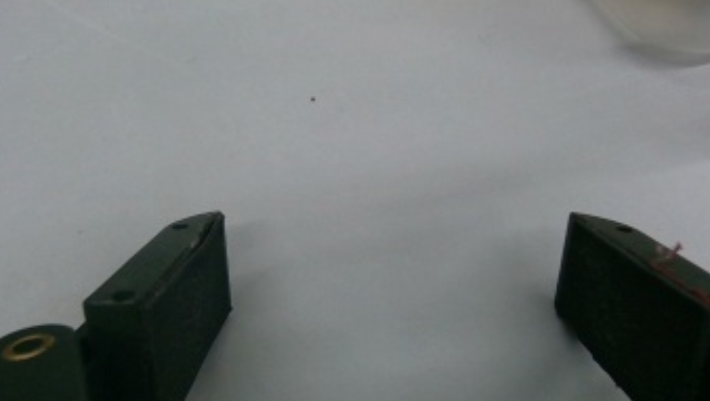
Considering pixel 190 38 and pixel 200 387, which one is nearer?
pixel 200 387

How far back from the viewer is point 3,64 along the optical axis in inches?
5.69

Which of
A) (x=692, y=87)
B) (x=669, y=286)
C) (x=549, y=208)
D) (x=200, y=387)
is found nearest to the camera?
(x=669, y=286)

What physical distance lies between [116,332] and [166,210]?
0.062 m

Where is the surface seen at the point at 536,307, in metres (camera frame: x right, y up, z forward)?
(0.042, -0.025, 0.106)

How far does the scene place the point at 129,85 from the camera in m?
0.140

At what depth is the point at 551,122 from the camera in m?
0.133

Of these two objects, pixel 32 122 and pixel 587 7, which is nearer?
pixel 32 122

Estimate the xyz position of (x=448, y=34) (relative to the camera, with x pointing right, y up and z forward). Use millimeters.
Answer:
(31, 54, 151)

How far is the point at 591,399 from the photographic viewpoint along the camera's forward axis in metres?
0.095

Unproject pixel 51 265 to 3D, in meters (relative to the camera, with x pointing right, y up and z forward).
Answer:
(-0.075, -0.016, 0.110)

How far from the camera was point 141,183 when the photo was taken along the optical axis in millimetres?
122

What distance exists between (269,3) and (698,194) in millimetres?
143

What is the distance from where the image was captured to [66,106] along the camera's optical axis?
0.445 ft

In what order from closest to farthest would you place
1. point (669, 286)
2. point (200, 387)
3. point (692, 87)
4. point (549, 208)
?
point (669, 286) → point (200, 387) → point (549, 208) → point (692, 87)

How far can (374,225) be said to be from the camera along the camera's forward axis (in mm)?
116

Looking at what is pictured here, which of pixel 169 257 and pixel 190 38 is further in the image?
pixel 190 38

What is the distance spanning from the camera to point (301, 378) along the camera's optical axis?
9.8 cm

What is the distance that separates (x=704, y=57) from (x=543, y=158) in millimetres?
70

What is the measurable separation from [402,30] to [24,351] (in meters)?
0.134

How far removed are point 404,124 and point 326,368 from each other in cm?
7.1

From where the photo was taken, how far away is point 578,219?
0.083 metres
